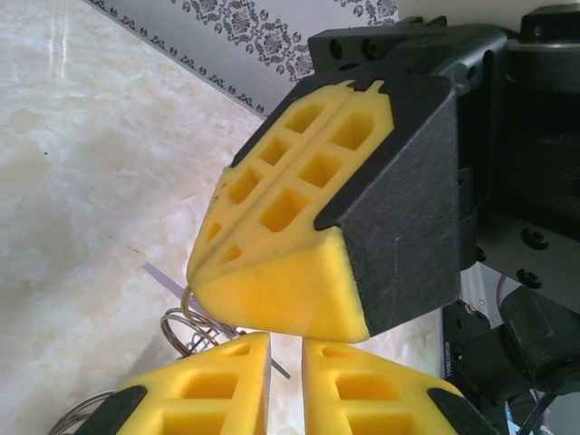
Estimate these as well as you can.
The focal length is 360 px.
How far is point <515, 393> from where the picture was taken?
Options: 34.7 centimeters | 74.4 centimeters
34.7 centimeters
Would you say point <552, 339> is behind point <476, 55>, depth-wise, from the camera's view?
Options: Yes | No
Yes
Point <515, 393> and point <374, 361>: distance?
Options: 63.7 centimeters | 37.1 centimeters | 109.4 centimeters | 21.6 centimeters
37.1 centimeters
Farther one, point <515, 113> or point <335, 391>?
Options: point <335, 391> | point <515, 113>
point <515, 113>
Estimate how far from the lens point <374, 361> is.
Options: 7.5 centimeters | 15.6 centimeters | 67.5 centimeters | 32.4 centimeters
7.5 centimeters
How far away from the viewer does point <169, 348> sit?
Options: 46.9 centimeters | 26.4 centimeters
26.4 centimeters
